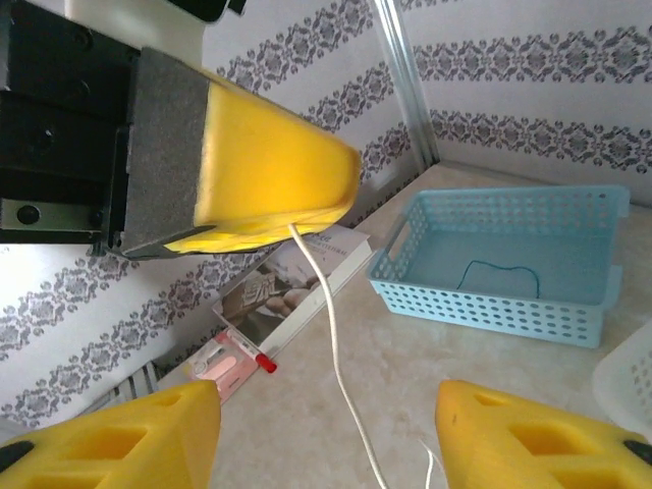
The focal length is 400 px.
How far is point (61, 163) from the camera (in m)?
0.114
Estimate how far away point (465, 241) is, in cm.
65.4
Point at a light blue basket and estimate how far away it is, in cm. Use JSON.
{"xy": [505, 260], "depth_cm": 59.2}
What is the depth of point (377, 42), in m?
0.771
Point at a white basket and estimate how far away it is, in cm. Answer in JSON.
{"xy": [623, 374], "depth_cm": 33.0}
